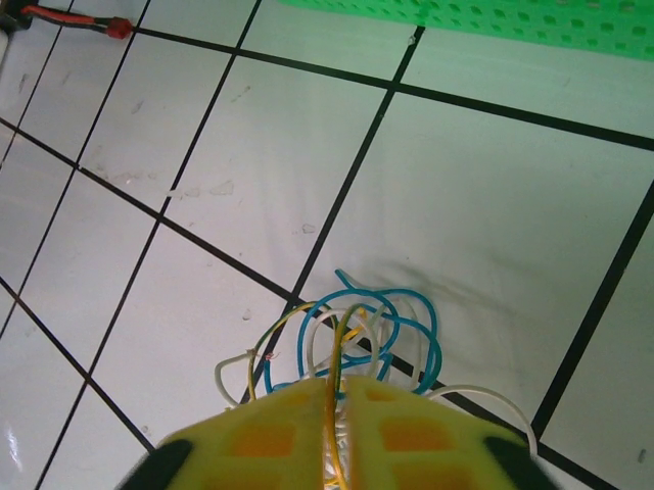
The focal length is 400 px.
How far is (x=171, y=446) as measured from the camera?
0.063 m

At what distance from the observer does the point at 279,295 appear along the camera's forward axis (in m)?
0.177

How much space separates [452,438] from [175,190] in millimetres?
198

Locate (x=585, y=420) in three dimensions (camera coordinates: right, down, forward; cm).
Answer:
(7.7, 5.1, 11.9)

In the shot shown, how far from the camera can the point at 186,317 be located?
0.200 metres

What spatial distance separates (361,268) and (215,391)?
0.292 ft

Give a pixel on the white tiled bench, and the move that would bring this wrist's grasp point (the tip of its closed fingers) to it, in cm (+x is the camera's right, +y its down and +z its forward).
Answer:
(204, 153), offset (-6.7, -8.6, 12.2)

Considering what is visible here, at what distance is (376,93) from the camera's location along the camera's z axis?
0.173m

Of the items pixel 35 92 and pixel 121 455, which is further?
pixel 35 92

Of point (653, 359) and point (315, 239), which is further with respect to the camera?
point (315, 239)

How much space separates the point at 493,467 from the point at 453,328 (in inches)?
3.47

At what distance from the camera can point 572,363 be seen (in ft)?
0.404

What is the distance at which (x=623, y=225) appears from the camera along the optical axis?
12.4 centimetres

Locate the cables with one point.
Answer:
(347, 332)

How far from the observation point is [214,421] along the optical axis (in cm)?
7.1

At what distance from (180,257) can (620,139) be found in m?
0.193

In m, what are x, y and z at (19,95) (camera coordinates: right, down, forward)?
(-0.252, -0.126, 0.328)

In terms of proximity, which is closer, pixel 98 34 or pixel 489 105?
pixel 489 105

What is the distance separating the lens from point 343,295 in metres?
0.163
